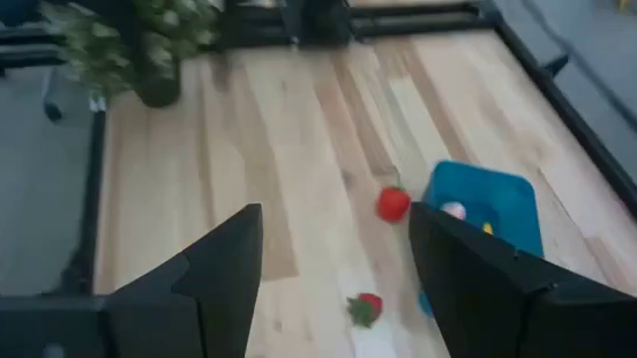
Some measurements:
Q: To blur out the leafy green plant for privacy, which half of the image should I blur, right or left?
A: left
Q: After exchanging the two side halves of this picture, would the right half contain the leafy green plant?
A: yes
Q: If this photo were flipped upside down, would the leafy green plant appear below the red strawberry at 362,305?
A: yes
